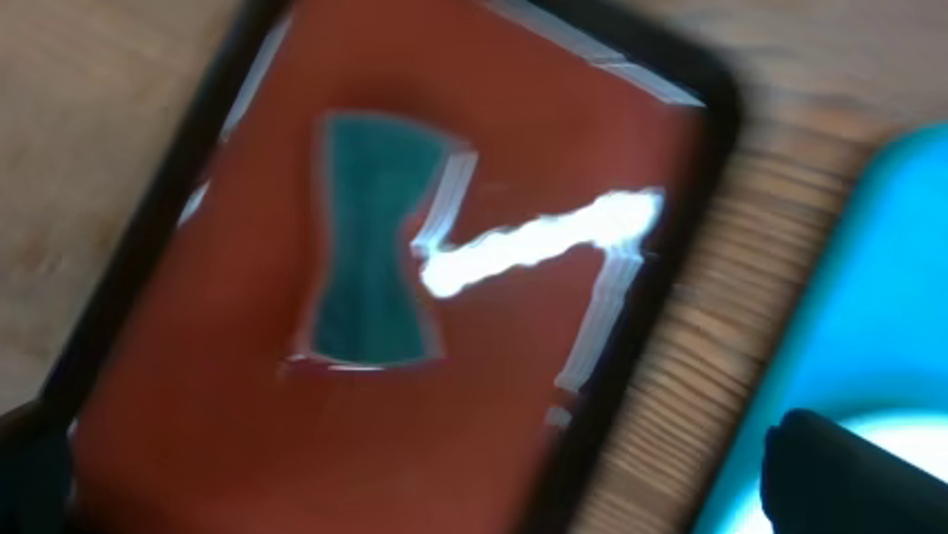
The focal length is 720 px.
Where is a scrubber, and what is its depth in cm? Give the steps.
Location: (368, 238)
Edges: (388, 365), (398, 120)
Span in the image = sqrt((398 - 388)^2 + (365 - 120)^2) = 245 px
Physical span: about 8.9 cm
Depth = focal length * physical span / span in the image = 720 * 8.9 / 245 = 26.2 cm
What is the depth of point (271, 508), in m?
0.279
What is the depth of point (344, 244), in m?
0.262
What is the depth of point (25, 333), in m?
0.277
